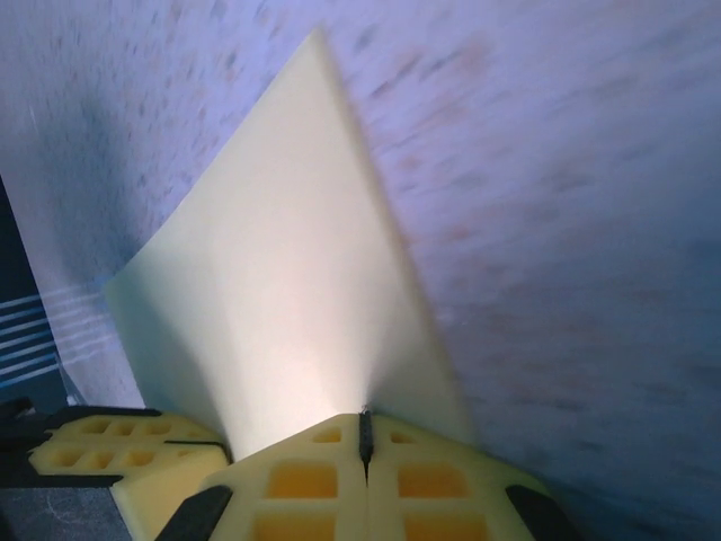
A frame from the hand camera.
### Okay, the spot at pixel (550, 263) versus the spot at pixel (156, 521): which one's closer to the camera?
The spot at pixel (550, 263) is nearer the lens.

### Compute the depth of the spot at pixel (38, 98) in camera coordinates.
Around 25.7 centimeters.

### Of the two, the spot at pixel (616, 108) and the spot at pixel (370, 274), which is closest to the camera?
Closer: the spot at pixel (616, 108)

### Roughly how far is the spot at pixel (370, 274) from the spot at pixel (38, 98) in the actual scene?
roughly 27.9 centimeters

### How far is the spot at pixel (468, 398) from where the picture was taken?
7.3 centimeters, roughly.

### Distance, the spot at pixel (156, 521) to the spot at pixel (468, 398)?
The distance is about 13.1 centimeters.

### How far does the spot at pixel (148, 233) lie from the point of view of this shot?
Approximately 17.3 centimeters.

